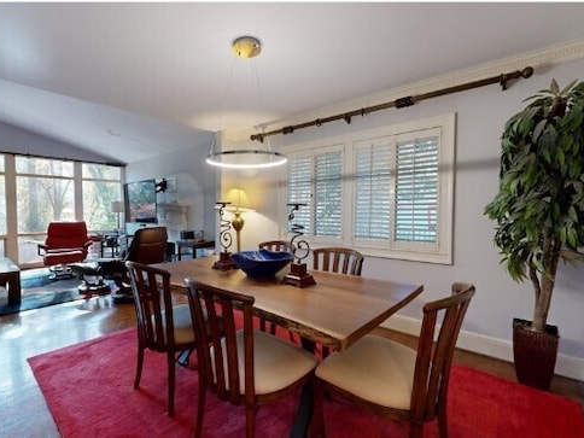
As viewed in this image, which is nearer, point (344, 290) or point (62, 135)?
point (344, 290)

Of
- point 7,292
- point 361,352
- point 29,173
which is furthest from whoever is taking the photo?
point 29,173

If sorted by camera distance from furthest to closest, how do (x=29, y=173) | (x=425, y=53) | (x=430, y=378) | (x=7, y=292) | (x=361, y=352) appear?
(x=29, y=173) → (x=7, y=292) → (x=425, y=53) → (x=361, y=352) → (x=430, y=378)

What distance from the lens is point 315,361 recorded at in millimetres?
1558

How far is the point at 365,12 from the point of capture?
76.3 inches

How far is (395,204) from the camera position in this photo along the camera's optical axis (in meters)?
3.10

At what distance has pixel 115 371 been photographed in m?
2.10

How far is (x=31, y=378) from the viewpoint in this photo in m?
1.94

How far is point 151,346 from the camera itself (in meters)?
1.82

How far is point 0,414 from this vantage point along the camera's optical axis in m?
1.58

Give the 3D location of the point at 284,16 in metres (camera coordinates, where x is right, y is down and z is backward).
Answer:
(-0.06, -1.27, -1.91)

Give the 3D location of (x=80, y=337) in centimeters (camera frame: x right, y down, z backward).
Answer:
(-200, 111, -263)

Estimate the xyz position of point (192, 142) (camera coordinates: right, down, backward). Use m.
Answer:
(-1.88, -1.42, -5.48)

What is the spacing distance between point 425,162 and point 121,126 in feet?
15.9

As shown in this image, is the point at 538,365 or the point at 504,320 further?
the point at 504,320

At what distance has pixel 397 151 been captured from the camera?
10.1ft

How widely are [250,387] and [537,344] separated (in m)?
1.98

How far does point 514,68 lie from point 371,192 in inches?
56.2

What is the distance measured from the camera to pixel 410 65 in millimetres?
2623

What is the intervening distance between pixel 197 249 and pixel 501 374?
4.29 meters

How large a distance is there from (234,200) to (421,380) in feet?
10.2

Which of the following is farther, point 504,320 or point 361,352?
point 504,320

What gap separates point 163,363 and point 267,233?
2.15m
